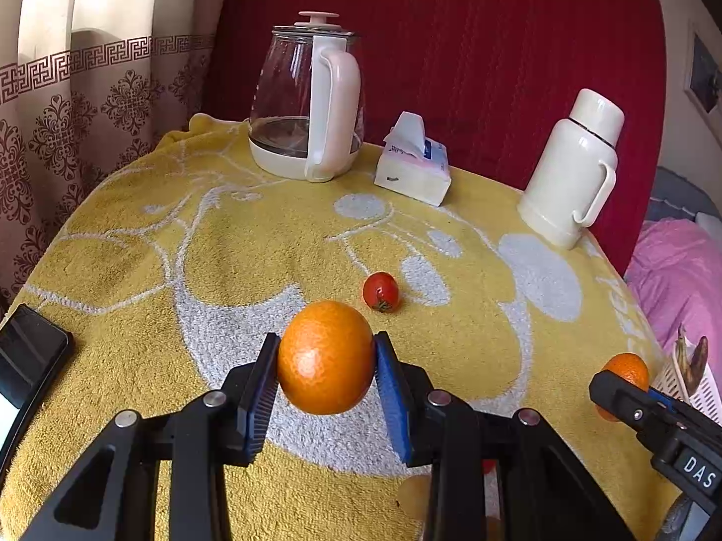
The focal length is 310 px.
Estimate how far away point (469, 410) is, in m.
0.07
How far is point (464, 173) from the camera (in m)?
0.47
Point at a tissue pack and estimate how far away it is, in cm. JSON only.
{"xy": [413, 164], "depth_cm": 35.0}
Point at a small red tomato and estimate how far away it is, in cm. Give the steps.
Location: (381, 292)
Opposite edges: (378, 272), (383, 312)
Size in pixels = sqrt((383 - 378)^2 + (312 - 272)^2) = 40 px
True size: about 3.0 cm
Distance from the camera = focal length * true size / size in pixels = 310 * 3.0 / 40 = 23.2 cm
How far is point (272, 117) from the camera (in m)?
0.33
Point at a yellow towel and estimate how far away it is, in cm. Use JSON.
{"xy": [131, 258], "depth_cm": 22.3}
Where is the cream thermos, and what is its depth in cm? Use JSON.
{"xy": [573, 169], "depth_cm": 31.2}
